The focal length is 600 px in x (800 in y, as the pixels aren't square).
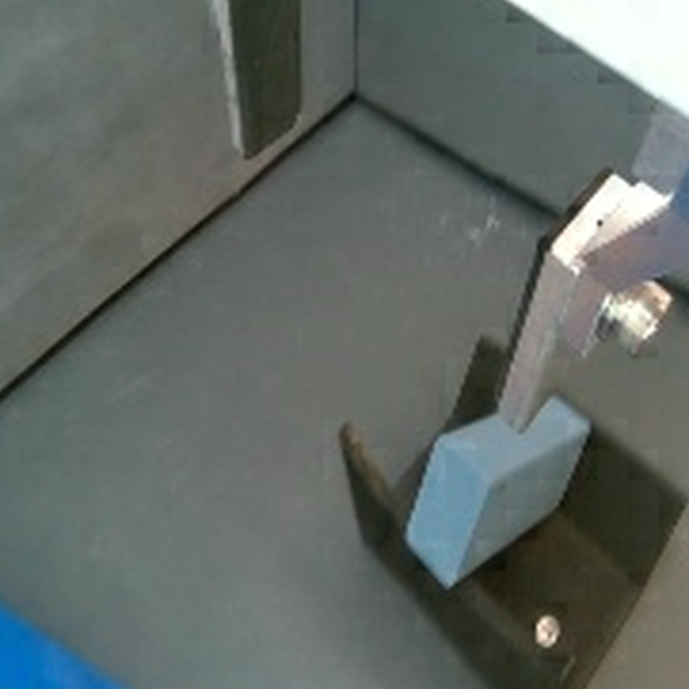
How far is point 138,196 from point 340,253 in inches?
6.40

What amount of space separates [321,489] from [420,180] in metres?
0.221

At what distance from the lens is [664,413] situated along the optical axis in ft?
1.105

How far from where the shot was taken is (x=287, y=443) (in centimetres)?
36.8

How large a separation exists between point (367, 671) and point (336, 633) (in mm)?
22

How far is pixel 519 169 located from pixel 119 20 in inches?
12.52

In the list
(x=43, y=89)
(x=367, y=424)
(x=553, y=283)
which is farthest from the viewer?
(x=43, y=89)

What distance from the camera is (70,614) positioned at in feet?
1.086

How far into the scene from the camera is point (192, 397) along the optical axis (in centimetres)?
40.0

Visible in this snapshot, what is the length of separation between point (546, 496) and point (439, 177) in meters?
0.250

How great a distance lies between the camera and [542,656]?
0.709 feet

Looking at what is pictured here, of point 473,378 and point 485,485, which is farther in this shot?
point 473,378

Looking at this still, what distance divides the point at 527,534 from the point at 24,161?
39.4cm

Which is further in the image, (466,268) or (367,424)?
(466,268)

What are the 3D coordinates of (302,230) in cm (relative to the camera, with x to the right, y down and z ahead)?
(-3.3, -6.7, 47.1)

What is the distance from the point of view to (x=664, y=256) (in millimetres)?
95

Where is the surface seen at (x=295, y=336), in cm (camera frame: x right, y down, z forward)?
(-3.4, -0.4, 41.3)

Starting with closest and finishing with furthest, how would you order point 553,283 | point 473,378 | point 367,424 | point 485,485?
1. point 553,283
2. point 485,485
3. point 473,378
4. point 367,424

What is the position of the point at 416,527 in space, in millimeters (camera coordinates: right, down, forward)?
(30, 57, 247)

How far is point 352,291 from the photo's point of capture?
16.81 inches

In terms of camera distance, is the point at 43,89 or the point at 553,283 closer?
the point at 553,283

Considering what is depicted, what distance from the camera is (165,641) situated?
1.030 ft

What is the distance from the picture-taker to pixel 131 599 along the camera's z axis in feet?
1.083
